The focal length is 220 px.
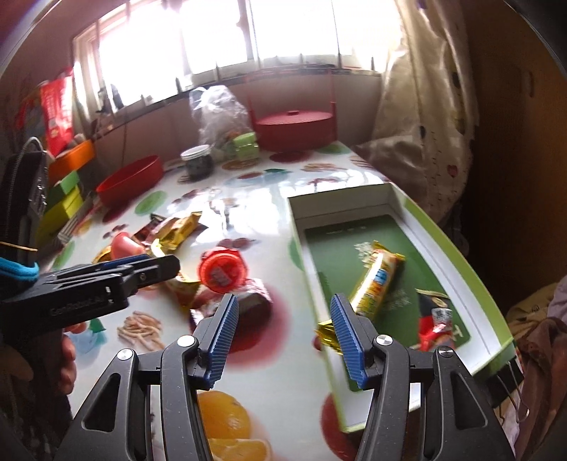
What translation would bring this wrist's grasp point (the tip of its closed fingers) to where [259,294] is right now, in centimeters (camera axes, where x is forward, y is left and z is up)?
(5.7, 2.1, -1.0)

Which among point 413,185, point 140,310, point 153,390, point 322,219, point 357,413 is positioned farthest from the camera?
point 413,185

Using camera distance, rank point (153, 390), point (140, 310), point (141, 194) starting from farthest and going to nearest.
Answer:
point (141, 194) → point (140, 310) → point (153, 390)

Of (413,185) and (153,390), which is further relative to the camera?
(413,185)

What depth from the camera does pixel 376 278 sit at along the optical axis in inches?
6.35

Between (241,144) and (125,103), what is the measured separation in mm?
559

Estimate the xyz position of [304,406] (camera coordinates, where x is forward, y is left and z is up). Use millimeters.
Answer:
(122, -15, -117)

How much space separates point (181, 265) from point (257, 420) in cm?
19.6

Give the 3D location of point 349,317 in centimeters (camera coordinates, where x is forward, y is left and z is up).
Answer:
(9.2, -3.0, -3.5)

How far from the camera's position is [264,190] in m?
0.358

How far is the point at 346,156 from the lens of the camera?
43.6 centimetres

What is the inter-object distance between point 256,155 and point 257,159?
0.057ft

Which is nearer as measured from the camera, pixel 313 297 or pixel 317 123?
pixel 313 297

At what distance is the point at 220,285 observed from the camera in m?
0.202

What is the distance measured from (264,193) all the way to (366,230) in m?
0.179

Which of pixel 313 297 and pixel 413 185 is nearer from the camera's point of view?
pixel 313 297

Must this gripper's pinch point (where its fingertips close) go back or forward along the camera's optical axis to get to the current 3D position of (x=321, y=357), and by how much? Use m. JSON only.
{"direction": "forward", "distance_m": 0.020}

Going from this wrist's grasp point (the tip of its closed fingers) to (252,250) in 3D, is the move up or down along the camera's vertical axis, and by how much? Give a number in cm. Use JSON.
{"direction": "up", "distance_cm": 2.5}

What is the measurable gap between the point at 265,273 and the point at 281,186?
0.615 ft

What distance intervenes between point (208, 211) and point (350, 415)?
1.065ft

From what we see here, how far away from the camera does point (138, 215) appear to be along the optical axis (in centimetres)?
37.2

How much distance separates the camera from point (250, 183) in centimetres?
38.5

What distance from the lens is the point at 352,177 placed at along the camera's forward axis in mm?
356

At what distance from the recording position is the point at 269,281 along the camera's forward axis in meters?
0.215

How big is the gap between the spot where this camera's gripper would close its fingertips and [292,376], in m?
0.066

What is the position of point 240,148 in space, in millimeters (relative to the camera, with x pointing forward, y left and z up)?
(455, 94, 210)

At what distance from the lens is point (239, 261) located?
0.665 feet
